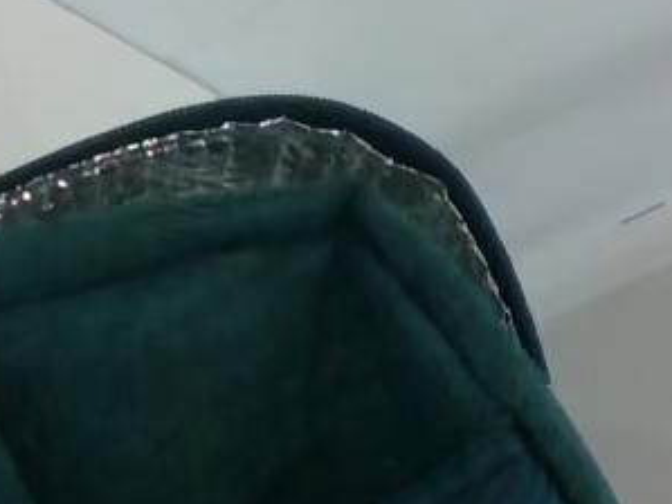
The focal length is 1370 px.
The distance between the lens and the surface at (203, 75) is 66.8 centimetres.
Between the surface at (250, 30) and the surface at (664, 340), the one that comes first in depth is the surface at (250, 30).
Along the depth axis, the surface at (513, 77) lies beyond the surface at (196, 73) by 17.3 centimetres.
The surface at (477, 120) appears at a camera distance of 87.9 centimetres.
The camera's distance to the surface at (569, 388) comes out to 153.6 centimetres.
Between the surface at (664, 340) and the surface at (513, 77), the distance is 75.5 centimetres.
The distance of the surface at (196, 73) from the surface at (203, 75) is about 0.6 centimetres.
From the surface at (569, 388) to the surface at (250, 30) it is 97.4 centimetres.
